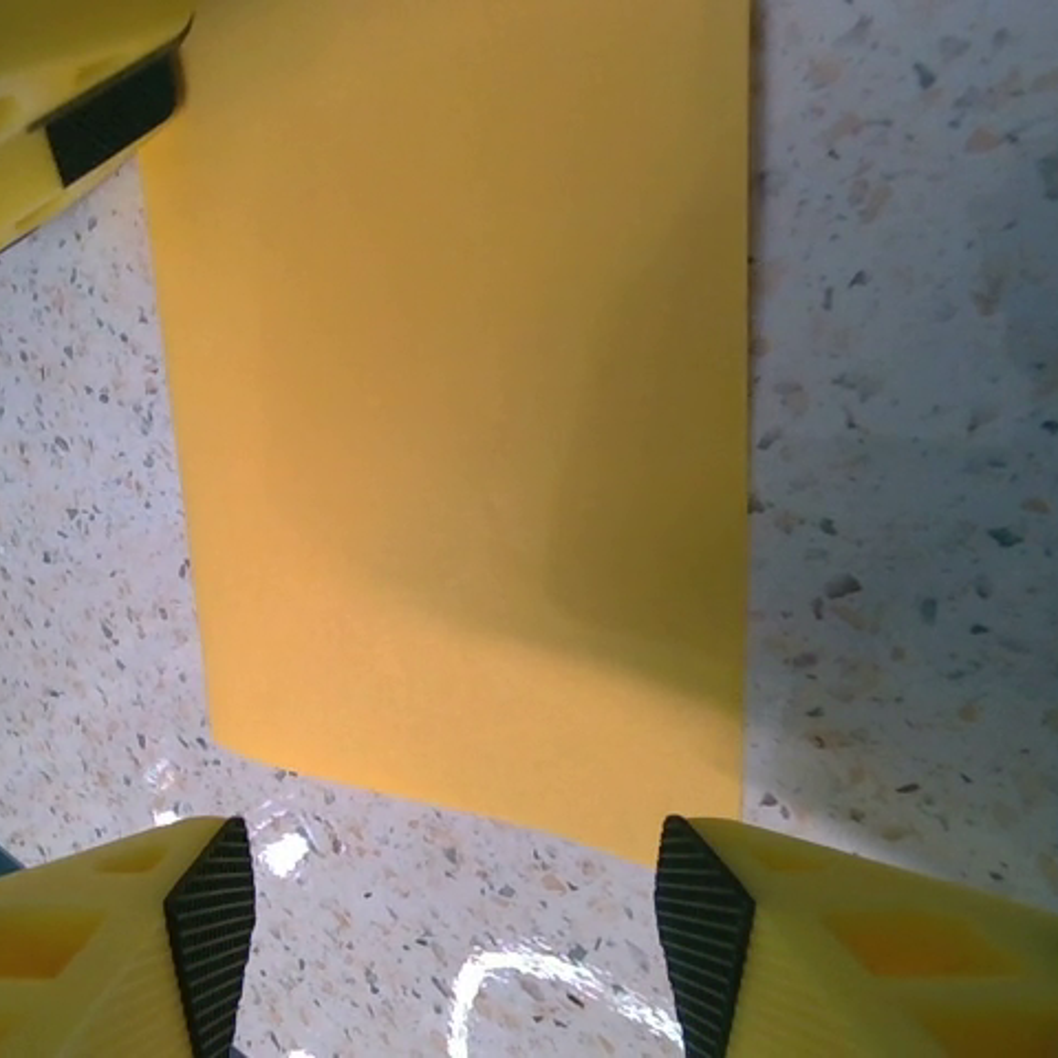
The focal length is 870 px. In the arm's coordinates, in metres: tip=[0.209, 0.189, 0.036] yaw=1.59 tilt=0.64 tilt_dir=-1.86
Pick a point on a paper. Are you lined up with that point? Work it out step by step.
Paper: at (450, 225)
Spot straight below the gripper: (583, 741)
Offset right in the picture ≈ -0.021 m
Offset up in the picture ≈ 0.066 m
Picture right, in the arm's axes = (cos(yaw), sin(yaw)) = (cos(1.59), sin(1.59)) = (-0.019, 1.000)
Picture up, in the arm's axes = (-sin(yaw), cos(yaw)) = (-1.000, -0.019)
Move = offset right * picture right + offset up * picture up = -0.021 * (-0.019, 1.000) + 0.066 * (-1.000, -0.019) = (-0.066, -0.022) m
Target = tip + move = (0.209, 0.189) + (-0.066, -0.022) = (0.143, 0.167) m
Length of the move = sqrt((-0.066)^2 + (-0.022)^2) = 0.070 m
Lined up (within 0.02 m)? 0.070 >= 0.02, so no
